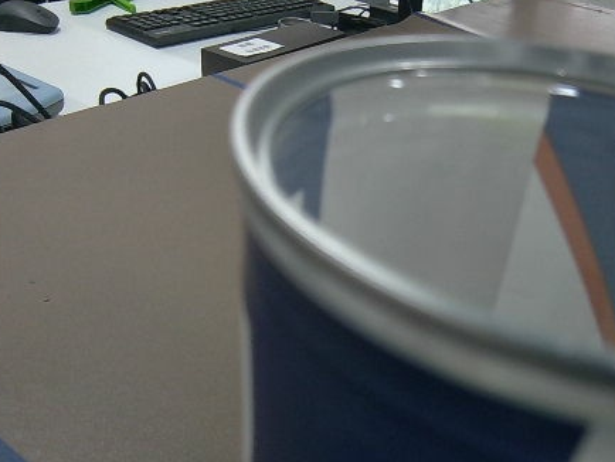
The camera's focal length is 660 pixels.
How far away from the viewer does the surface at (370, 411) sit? 10.5 cm
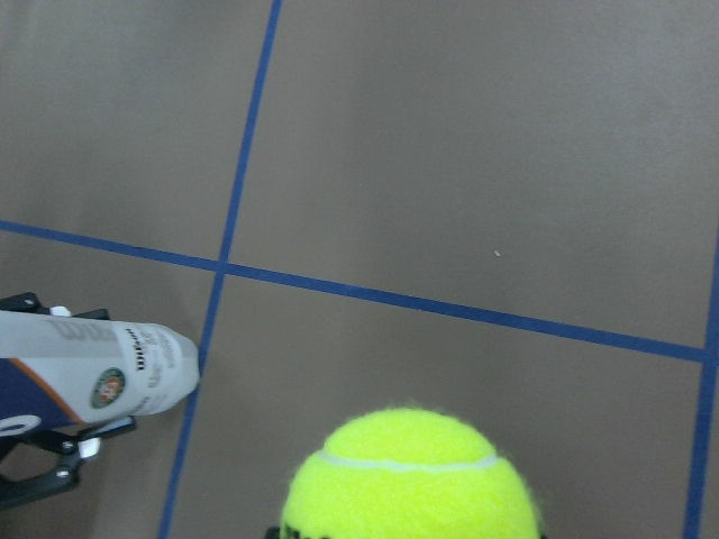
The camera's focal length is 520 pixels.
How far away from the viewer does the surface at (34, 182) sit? 58.5 cm
